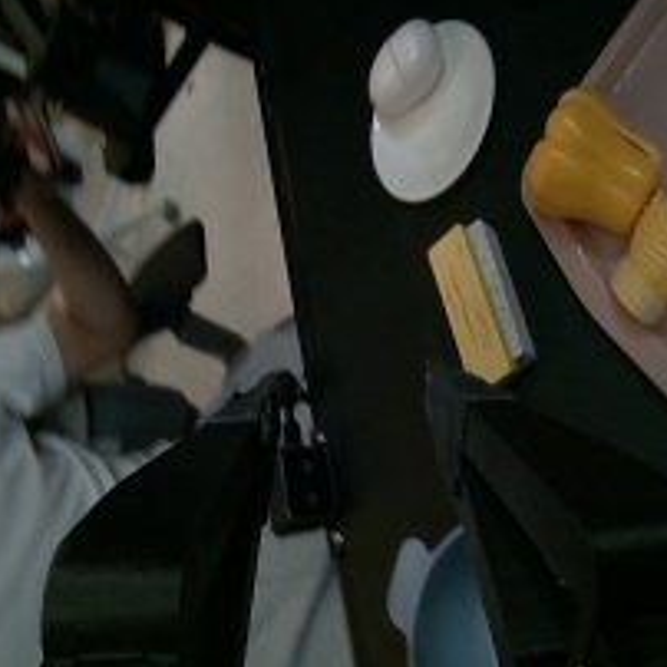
The z-distance from the camera to the spot at (219,269) is 188.2 centimetres.
Subtracting the depth of the spot at (529,460) from that of the spot at (318,506) gives 29.9 centimetres.
From the viewpoint of this photo, the spot at (183,374) is 193.2 centimetres away.
From the lens, the spot at (265,302) is about 165.8 centimetres away.
From where the picture was taken, the spot at (331,572) is about 60.1 centimetres away.
The spot at (146,61) sits 67.1 centimetres from the camera.
